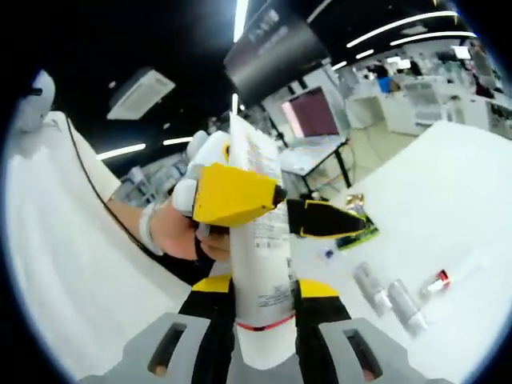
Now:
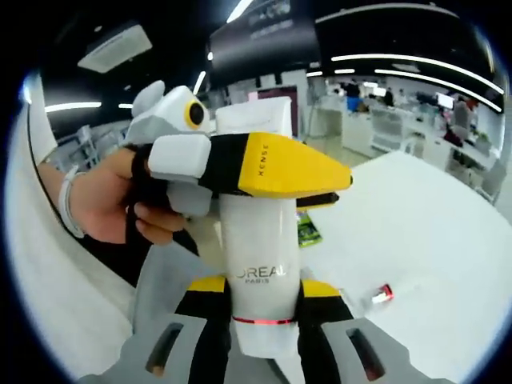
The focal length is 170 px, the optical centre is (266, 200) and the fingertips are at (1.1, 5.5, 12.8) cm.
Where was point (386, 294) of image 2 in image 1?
[442, 281]
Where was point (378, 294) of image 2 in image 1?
[435, 282]
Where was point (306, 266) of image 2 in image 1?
[365, 261]
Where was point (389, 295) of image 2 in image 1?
[445, 282]
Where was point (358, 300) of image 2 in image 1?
[416, 290]
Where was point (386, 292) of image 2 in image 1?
[442, 279]
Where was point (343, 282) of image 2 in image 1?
[401, 273]
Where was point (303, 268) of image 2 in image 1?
[361, 263]
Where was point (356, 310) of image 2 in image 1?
[414, 301]
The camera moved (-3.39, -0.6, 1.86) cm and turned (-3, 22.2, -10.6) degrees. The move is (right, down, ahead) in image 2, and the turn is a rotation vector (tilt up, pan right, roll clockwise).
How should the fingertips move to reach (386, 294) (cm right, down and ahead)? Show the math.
Same point in image 1: (442, 281)
Lens distortion: too large to triangulate
Depth ~ 22.5 cm
Right of the camera ~ 22.7 cm
Down from the camera ~ 17.9 cm
Offset = (right, down, depth) - fingertips = (22.7, 17.9, 22.5) - (1.1, 5.5, 12.8) = (21.6, 12.4, 9.7) cm
Between the fingers? no
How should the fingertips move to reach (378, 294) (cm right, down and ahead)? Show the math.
Same point in image 1: (435, 282)
Lens distortion: too large to triangulate
Depth ~ 23.5 cm
Right of the camera ~ 21.6 cm
Down from the camera ~ 18.1 cm
Offset = (right, down, depth) - fingertips = (21.6, 18.1, 23.5) - (1.1, 5.5, 12.8) = (20.5, 12.6, 10.7) cm
Between the fingers? no
